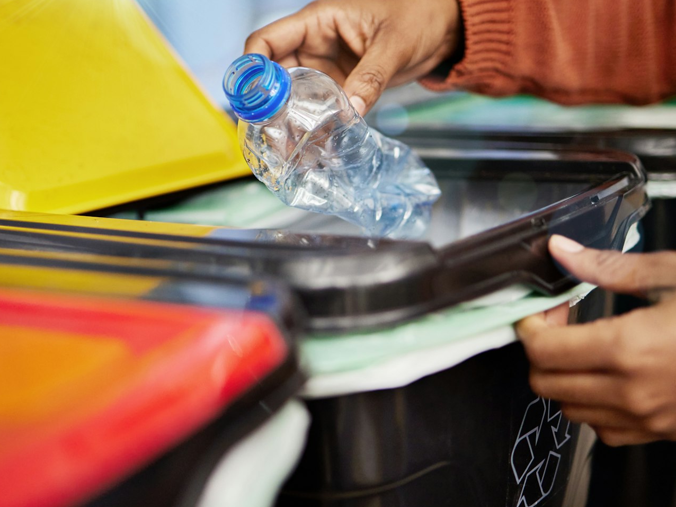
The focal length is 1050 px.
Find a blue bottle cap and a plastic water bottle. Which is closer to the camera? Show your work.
Blue bottle cap: pixel (256, 87), depth ≈ 47.6 cm
Plastic water bottle: pixel (327, 149), depth ≈ 58.6 cm
Comparison: 47.6 < 58.6
Answer: blue bottle cap
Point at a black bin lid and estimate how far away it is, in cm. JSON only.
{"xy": [616, 126], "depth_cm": 70.0}
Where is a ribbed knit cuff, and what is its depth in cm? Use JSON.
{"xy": [477, 25], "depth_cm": 62.8}
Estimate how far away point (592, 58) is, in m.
0.670
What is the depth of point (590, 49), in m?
0.669
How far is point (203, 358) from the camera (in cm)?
34.4
